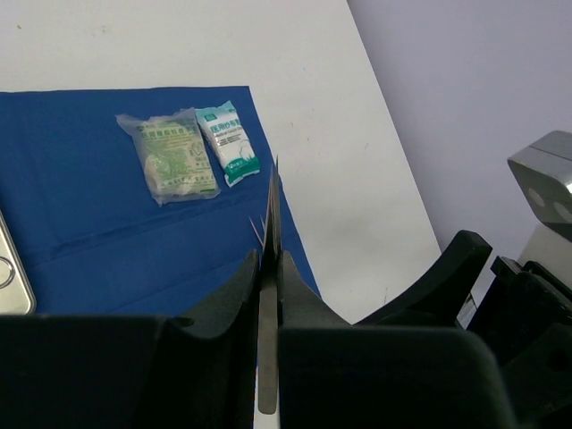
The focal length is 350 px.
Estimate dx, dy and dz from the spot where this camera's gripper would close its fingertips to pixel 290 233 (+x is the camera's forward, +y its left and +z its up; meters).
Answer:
(0.355, -0.015, -0.007)

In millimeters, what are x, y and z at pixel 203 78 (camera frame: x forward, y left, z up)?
(471, 110, 188)

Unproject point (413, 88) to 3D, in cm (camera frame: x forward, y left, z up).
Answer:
(73.1, -27.0, 26.9)

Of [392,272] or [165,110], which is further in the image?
[392,272]

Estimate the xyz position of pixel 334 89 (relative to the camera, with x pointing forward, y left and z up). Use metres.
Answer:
(0.642, -0.092, 0.234)

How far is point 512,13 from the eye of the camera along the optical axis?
57.8 centimetres

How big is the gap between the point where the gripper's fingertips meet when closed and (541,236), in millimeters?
132

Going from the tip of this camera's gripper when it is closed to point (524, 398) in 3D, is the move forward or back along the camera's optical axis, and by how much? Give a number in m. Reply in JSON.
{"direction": "back", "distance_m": 0.033}

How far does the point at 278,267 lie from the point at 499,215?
711mm

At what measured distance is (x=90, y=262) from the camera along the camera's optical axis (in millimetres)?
343

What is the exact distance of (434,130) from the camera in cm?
72.6

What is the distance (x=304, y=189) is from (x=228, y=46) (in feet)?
0.78

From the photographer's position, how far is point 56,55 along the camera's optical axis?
365mm

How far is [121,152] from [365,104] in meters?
0.48

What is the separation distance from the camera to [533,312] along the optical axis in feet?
0.48

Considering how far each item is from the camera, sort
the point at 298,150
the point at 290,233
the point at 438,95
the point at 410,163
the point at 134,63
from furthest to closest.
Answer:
the point at 410,163 → the point at 438,95 → the point at 298,150 → the point at 290,233 → the point at 134,63

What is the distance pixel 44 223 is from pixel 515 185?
740mm

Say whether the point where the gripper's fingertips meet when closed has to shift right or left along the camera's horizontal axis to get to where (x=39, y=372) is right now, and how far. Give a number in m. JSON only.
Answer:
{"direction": "left", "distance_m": 0.016}

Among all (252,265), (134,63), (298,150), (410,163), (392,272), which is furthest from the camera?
(410,163)

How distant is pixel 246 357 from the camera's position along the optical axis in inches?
2.51

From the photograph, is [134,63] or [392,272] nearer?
[134,63]

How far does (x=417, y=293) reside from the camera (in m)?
0.19

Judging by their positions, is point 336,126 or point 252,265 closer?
point 252,265

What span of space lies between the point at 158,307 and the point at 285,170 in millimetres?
264

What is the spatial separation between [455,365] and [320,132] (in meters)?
0.58

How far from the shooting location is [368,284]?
58.7 centimetres

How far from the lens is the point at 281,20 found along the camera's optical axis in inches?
23.30
